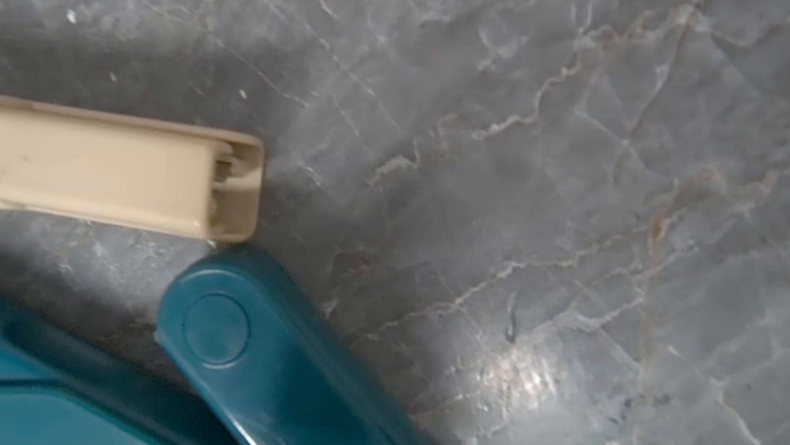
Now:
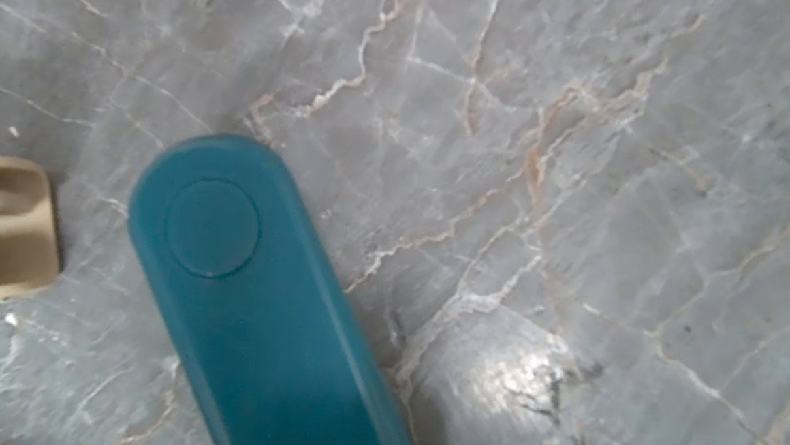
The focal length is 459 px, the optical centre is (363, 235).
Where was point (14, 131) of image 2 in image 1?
[243, 94]
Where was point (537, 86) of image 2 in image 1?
[679, 160]
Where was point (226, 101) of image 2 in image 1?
[418, 111]
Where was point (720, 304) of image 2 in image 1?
[782, 374]
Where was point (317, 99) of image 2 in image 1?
[492, 126]
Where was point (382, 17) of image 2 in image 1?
[563, 71]
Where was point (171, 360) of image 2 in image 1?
[329, 305]
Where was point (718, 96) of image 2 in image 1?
out of view
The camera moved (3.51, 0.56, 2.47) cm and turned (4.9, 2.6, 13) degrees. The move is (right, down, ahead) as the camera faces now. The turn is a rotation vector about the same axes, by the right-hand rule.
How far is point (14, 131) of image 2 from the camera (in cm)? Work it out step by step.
Same point in image 1: (243, 94)
Lens distortion: small, but non-square pixels can throw off triangulation
Estimated depth ≈ 10.7 cm
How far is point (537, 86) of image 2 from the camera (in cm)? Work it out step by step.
Same point in image 1: (679, 160)
Lens distortion: small, but non-square pixels can throw off triangulation
Estimated depth ≈ 10.8 cm
